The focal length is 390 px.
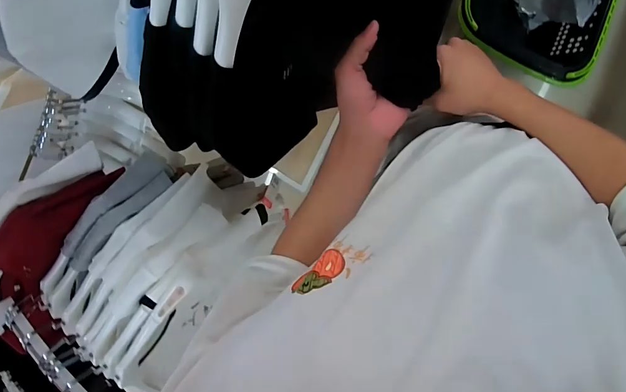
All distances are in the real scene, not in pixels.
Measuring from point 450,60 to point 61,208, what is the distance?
0.59 m

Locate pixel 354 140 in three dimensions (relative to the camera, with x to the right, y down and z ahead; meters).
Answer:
(0.044, -0.058, 0.403)

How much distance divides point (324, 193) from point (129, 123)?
448mm

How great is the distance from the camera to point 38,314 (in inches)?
21.31

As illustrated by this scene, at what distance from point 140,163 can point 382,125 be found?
16.67 inches

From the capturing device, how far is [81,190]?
534 mm

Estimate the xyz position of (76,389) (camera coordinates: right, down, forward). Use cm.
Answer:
(-34.9, 29.5, 43.4)

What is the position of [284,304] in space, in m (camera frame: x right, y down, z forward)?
(-0.021, 0.080, 0.273)

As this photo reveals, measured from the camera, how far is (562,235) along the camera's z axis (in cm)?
23.2

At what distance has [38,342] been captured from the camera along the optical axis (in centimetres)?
45.5

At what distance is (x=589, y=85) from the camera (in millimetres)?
1099

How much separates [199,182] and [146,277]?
0.612ft

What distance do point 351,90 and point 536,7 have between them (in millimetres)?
974

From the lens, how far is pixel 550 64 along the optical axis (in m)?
0.76

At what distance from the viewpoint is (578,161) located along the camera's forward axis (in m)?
0.32

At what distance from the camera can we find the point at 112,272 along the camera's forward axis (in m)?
0.54

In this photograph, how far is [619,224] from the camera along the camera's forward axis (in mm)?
275
